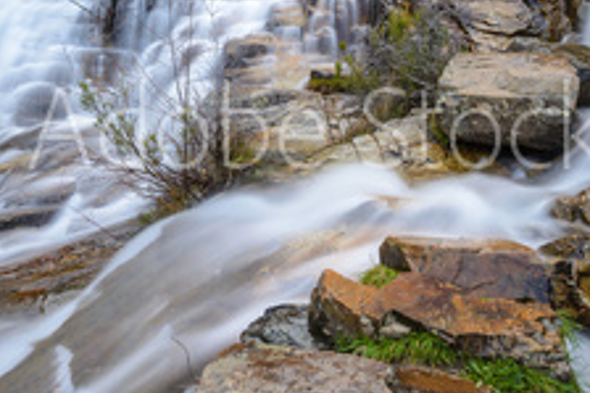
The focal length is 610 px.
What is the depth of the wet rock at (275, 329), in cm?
295.1
